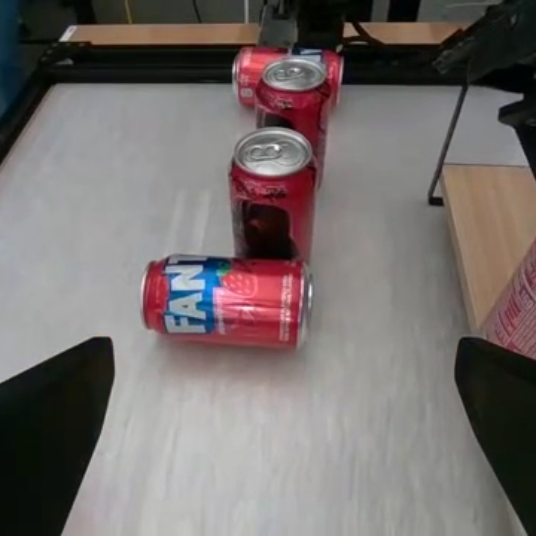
What's the depth to the red Fanta can, in mm? -> 337
How far to the side of the end effector does the red Fanta can lie, in mm? Use signs: + is left. -> 19
